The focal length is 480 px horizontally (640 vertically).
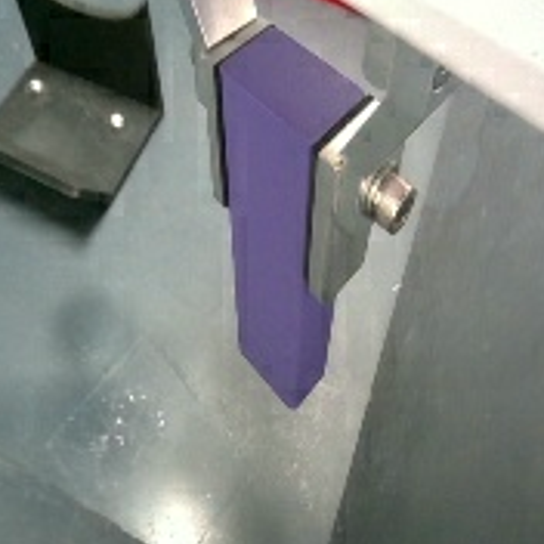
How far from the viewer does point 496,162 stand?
0.311 metres

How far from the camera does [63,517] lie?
233 millimetres

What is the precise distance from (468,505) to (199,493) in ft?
0.455

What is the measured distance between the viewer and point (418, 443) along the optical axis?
0.774 feet

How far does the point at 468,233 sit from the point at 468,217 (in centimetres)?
1.1

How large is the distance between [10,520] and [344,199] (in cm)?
20.4

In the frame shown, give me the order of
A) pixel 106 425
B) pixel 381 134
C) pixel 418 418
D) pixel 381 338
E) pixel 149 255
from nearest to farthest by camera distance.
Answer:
1. pixel 381 134
2. pixel 418 418
3. pixel 106 425
4. pixel 381 338
5. pixel 149 255

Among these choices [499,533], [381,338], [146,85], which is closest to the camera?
[499,533]

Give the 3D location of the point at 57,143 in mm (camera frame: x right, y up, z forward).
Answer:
(-162, 72, 365)

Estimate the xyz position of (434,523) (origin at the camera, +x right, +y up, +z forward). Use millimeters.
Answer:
(71, -83, 206)

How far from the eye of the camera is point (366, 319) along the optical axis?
0.312m

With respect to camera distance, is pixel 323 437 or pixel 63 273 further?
pixel 63 273

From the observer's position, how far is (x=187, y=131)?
1.256 feet

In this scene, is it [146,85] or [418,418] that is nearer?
[418,418]

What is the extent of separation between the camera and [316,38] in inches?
17.19

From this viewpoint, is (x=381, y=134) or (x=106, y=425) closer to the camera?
(x=381, y=134)

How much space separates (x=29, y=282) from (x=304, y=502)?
20.9 centimetres

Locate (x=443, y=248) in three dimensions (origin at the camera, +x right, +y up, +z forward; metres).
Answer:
(0.107, 0.011, 0.303)

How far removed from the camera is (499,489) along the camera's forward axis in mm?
194

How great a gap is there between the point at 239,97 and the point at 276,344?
0.236ft

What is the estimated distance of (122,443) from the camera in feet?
0.891

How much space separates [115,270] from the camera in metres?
0.324

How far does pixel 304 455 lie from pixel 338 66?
0.852 ft
